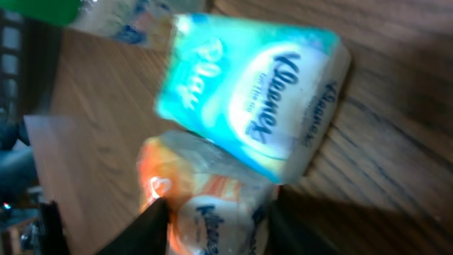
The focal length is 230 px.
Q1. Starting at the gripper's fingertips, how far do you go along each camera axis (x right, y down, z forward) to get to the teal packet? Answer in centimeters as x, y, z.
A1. (1.1, -5.3, -2.0)

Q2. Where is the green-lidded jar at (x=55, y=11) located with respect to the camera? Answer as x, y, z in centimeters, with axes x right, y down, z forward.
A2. (-7.0, -4.7, 9.4)

